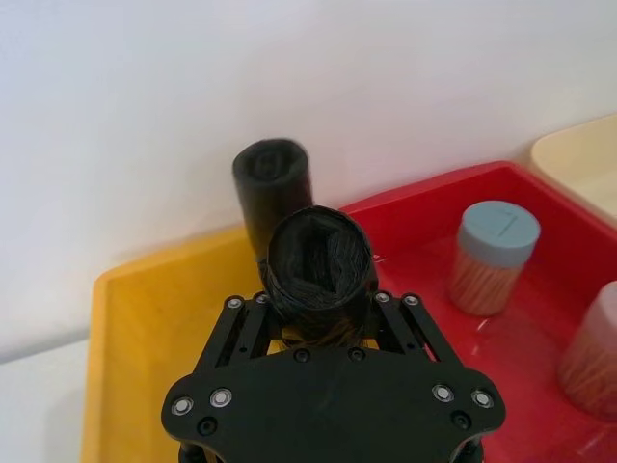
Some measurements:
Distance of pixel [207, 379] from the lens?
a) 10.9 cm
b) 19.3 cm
a)
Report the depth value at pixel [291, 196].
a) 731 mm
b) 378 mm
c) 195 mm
c)
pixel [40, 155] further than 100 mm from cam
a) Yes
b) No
a)
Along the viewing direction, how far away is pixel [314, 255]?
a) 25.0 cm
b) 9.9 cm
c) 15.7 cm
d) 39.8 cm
c)
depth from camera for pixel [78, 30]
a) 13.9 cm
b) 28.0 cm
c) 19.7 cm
c)
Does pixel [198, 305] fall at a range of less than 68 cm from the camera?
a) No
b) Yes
b)
